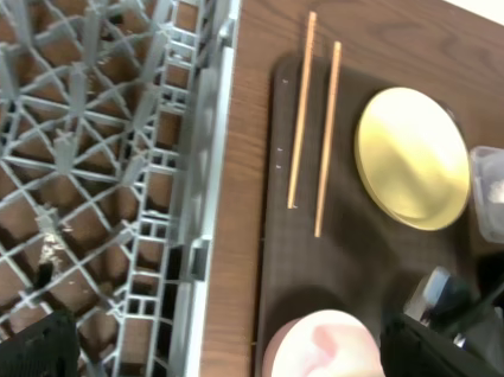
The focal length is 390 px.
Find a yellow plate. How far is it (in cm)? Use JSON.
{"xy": [412, 157], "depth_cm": 50.1}
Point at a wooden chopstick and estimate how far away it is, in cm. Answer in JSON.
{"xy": [312, 17], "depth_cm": 48.8}
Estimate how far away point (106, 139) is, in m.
0.34
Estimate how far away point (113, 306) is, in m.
0.32
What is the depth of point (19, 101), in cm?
32.2
